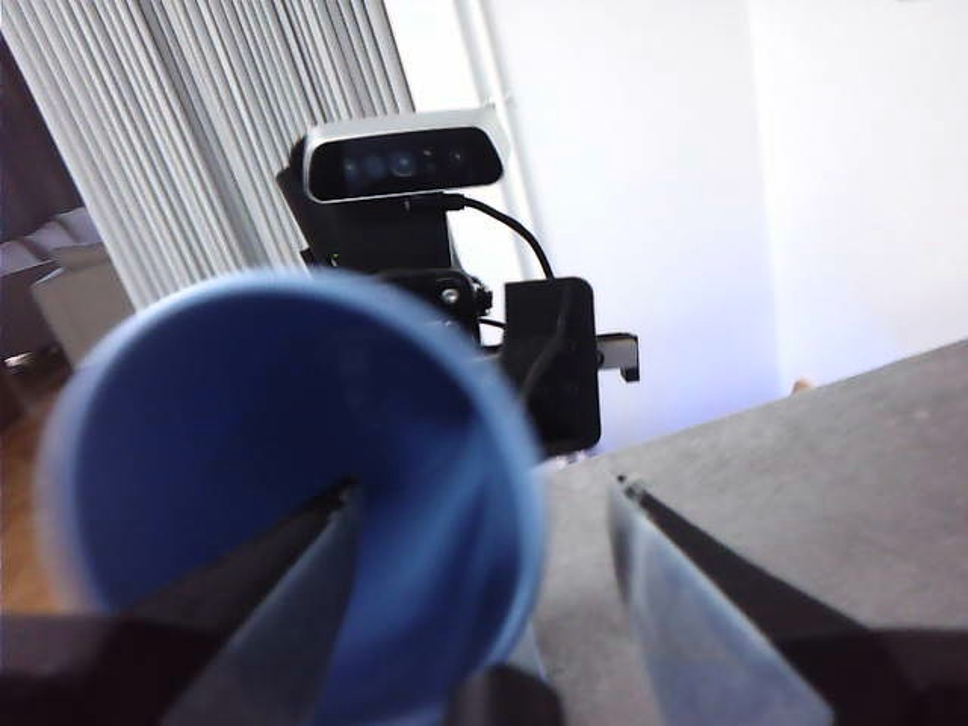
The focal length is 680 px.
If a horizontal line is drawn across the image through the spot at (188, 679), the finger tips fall above it.
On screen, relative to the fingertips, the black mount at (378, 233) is higher.
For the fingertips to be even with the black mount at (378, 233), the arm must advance 14.4 centimetres.
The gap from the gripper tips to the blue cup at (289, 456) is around 5.5 centimetres.
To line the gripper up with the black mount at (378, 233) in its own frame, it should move 4.4 centimetres left and 2.4 centimetres up.
